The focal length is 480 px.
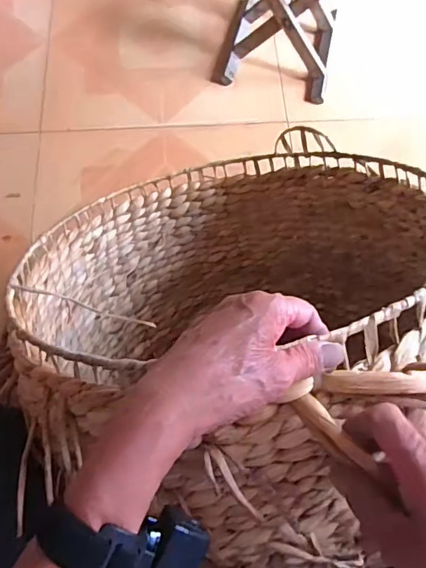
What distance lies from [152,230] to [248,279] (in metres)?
0.20

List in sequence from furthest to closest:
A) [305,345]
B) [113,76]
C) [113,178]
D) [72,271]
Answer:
[113,76] → [113,178] → [72,271] → [305,345]

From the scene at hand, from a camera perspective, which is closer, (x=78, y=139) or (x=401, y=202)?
(x=401, y=202)

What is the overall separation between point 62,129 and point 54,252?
590mm

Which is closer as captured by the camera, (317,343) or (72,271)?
(317,343)

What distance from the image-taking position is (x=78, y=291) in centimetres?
70.8

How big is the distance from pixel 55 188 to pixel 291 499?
2.936 feet

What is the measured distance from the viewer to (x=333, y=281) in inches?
32.29

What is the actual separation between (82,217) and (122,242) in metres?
0.09

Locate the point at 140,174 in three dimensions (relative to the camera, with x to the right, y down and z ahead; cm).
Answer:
(-16.5, -25.0, 107.6)

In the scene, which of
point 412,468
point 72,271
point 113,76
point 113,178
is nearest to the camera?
point 412,468

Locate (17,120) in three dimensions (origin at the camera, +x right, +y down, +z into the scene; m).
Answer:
(-0.469, -0.392, 1.127)

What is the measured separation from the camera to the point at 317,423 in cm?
33.8

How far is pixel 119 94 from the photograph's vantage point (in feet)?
3.82

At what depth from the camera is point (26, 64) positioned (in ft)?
3.83

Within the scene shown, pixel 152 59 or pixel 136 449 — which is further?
pixel 152 59

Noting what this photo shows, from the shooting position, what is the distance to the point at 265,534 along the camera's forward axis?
1.279ft

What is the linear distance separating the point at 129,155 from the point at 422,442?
94.4 cm

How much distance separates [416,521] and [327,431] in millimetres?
73

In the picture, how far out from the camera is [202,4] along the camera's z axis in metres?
1.25

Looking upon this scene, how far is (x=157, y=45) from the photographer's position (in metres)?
1.21

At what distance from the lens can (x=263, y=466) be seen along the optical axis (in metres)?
0.37

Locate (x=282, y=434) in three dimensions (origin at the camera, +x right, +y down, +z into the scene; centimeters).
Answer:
(5.1, 11.1, 36.3)
